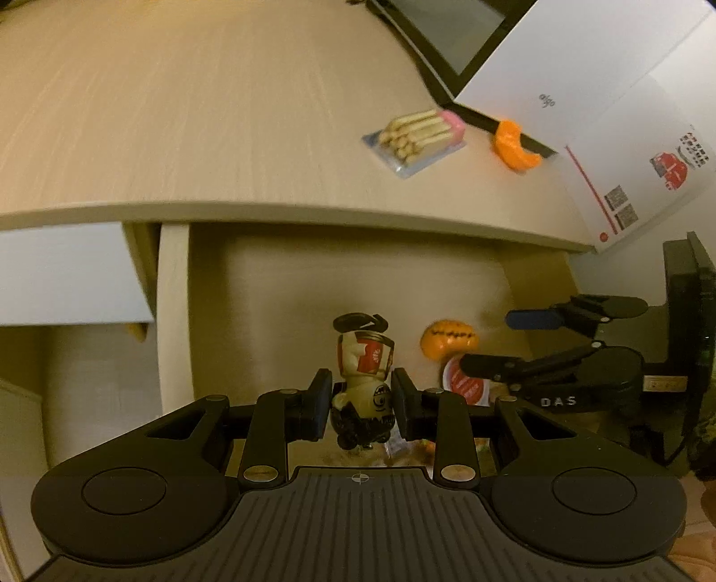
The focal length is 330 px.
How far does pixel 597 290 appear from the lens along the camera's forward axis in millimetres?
347

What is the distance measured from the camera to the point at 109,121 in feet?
0.43

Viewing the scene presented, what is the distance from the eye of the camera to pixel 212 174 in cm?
14.9

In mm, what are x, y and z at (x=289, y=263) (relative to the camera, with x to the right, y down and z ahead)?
(-65, -33, 293)

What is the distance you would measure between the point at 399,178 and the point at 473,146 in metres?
0.13

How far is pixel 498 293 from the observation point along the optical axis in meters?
0.40

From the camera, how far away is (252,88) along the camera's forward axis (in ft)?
0.61

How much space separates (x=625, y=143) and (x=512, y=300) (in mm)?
260

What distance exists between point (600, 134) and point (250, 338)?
450 millimetres

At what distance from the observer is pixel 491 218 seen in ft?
0.81

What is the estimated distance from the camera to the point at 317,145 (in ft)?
0.62

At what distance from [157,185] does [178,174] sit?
13 millimetres

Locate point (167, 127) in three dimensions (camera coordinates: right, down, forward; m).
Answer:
(-0.110, -0.098, 0.147)

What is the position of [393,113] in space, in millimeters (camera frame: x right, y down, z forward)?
(26, -156, 248)

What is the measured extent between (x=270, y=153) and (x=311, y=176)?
2.8 centimetres

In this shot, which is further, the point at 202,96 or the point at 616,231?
the point at 616,231

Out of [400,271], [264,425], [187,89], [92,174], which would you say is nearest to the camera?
[264,425]

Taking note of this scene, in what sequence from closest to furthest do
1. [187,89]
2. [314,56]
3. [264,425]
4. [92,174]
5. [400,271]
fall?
[264,425] < [92,174] < [187,89] < [314,56] < [400,271]

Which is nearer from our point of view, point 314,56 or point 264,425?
point 264,425

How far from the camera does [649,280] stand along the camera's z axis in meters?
0.29

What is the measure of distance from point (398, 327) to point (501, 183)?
0.17 meters

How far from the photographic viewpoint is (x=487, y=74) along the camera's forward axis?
0.24 meters

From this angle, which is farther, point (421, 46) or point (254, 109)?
point (421, 46)
